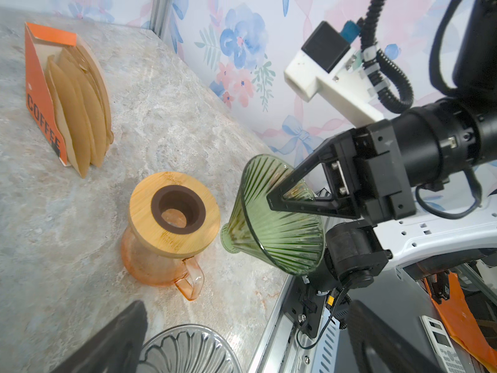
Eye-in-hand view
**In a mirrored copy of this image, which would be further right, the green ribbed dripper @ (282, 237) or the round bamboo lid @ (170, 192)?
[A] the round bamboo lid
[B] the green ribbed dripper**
A

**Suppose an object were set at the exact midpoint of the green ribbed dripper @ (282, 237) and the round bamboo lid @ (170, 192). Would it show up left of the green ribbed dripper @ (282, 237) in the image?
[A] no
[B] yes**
B

